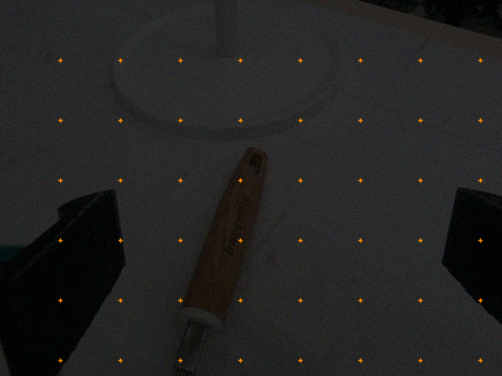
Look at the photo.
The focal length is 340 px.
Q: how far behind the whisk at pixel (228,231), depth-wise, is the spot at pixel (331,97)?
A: About 0.10 meters.
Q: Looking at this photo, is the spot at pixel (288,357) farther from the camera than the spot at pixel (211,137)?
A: Nope.
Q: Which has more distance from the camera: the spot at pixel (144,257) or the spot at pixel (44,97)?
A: The spot at pixel (44,97).
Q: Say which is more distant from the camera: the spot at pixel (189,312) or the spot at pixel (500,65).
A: The spot at pixel (500,65).
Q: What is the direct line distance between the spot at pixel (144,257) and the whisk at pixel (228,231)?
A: About 0.05 meters.
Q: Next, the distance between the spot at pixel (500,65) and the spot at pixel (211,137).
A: About 0.27 meters.
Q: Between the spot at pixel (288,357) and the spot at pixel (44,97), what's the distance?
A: About 0.28 meters.
